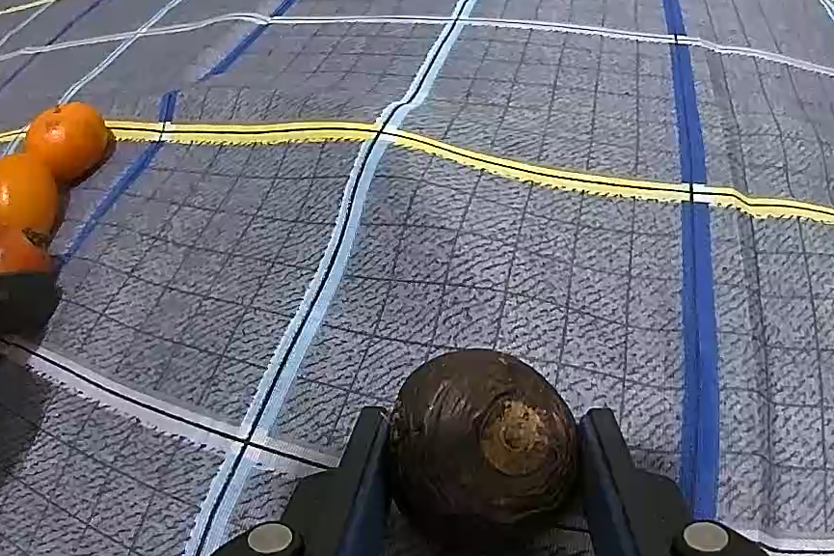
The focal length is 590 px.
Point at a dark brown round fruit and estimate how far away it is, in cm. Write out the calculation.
Location: (480, 438)
Edges: (388, 450), (577, 450)
Size in pixels = 577 - 388 = 189 px
Actual size ≈ 3.4 cm
Distance = focal length * actual size / size in pixels = 590 * 3.4 / 189 = 10.6 cm
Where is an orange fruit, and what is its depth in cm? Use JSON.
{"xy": [67, 138], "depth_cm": 18.7}
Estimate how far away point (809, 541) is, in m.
0.105
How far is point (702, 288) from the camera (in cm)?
15.2
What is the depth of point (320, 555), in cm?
7.3
